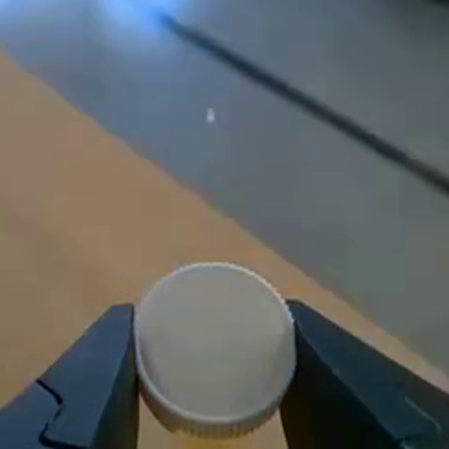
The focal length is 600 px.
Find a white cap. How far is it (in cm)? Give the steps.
Pixel: (215, 345)
Endpoints: (215, 262), (215, 437)
Size in pixels = 437 - 262 = 175 px
Physical size: about 2.7 cm
Depth = focal length * physical size / size in pixels = 600 * 2.7 / 175 = 9.3 cm
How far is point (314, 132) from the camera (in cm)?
175.1
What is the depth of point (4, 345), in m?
0.237
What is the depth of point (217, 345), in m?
0.090
